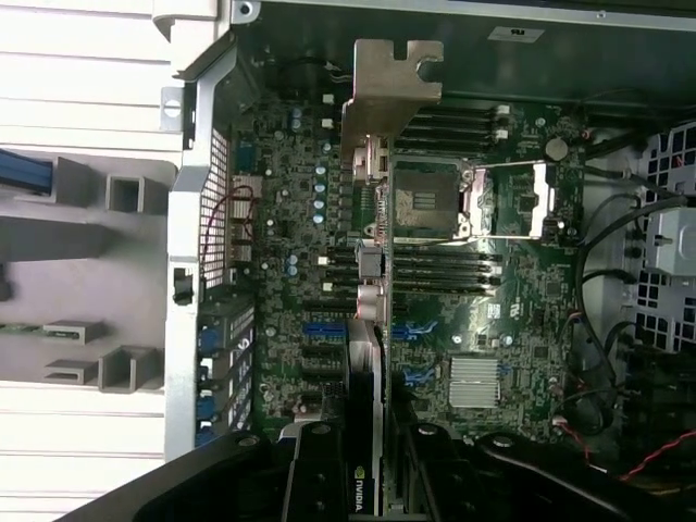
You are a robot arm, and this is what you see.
Query: What's the camera depth reading for the point at column 489, row 137?
(a) 367 millimetres
(b) 206 millimetres
Result: (a)
Query: If I'm looking through this camera, how far away is the point at column 317, row 378?
(a) 378 millimetres
(b) 700 millimetres
(c) 204 millimetres
Result: (a)
Query: Need depth of the point at column 113, row 243 from the camera.
(a) 383 millimetres
(b) 818 millimetres
(c) 1747 millimetres
Result: (a)
Query: Check: the point at column 530, row 339 nearer than 600 millimetres to camera?
(a) No
(b) Yes
Result: (b)
Query: Next, the distance between the point at column 139, row 112 and the point at column 530, row 339.
(a) 744 millimetres
(b) 406 millimetres
Result: (b)
Query: Along the viewing direction, how far away is the point at column 634, row 79?
(a) 315 millimetres
(b) 1374 millimetres
(c) 658 millimetres
(d) 151 millimetres
Result: (a)
